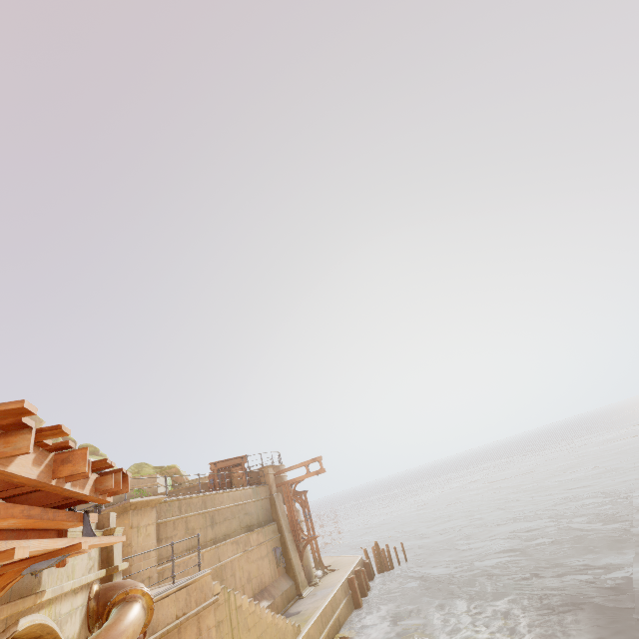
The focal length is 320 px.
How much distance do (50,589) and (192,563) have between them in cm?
1050

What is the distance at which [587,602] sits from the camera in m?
13.4

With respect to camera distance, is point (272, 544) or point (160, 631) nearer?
point (160, 631)

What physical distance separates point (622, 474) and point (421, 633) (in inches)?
1323

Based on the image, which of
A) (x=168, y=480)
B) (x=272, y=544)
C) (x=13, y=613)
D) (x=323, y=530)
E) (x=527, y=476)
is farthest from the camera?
(x=323, y=530)

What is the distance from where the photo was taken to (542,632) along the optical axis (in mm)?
12086

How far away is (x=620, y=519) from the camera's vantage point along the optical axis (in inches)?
840

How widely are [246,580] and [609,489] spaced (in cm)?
3379

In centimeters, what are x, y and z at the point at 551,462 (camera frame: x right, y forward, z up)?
(4505, 6200, -2780)

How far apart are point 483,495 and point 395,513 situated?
19358mm

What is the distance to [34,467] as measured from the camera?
2598 millimetres

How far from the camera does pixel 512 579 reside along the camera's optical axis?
698 inches

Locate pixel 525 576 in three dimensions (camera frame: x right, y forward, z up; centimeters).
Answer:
(1133, 1756, -1413)

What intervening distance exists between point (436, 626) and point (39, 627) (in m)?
18.3

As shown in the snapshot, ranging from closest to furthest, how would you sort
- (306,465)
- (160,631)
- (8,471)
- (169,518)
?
(8,471)
(160,631)
(169,518)
(306,465)

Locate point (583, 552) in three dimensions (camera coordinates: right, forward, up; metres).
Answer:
(15.05, 18.20, -13.28)

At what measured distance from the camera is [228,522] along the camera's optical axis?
15539mm

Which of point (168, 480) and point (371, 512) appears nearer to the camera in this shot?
point (168, 480)

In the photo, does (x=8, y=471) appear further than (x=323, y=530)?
No

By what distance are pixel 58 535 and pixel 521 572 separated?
23588mm

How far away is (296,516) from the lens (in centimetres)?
2023

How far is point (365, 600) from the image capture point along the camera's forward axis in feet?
63.0

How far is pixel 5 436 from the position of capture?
2184mm
